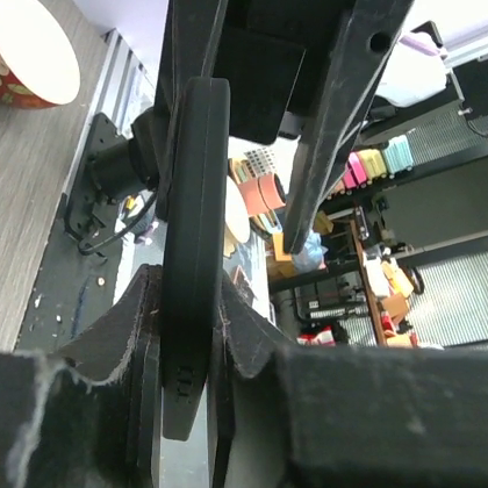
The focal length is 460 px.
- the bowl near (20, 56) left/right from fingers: 5.8 inches to the left
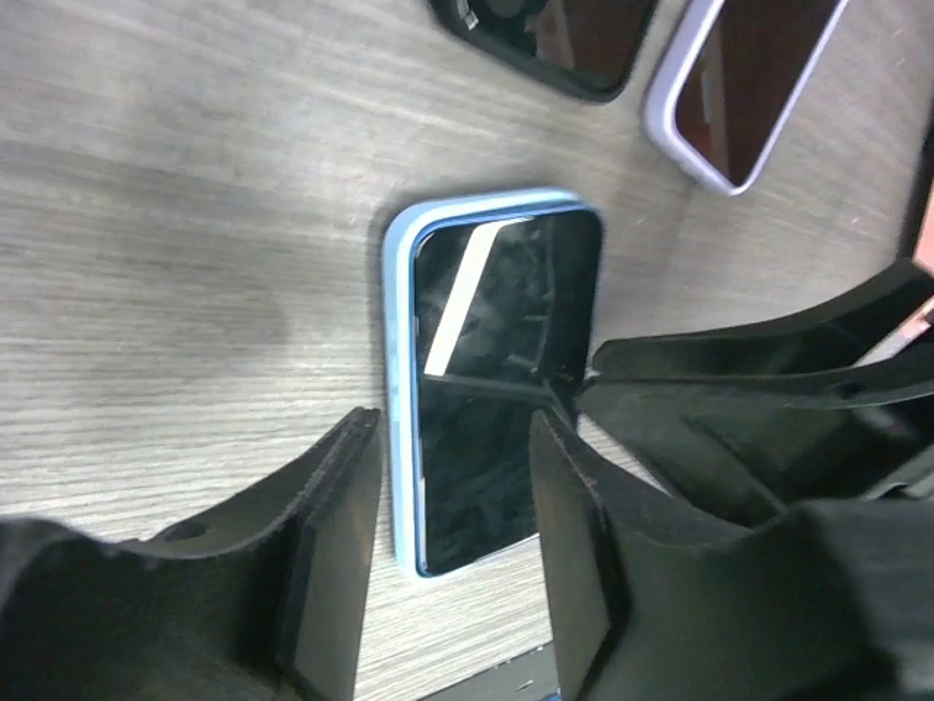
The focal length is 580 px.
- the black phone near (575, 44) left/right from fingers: 1.4 inches to the right
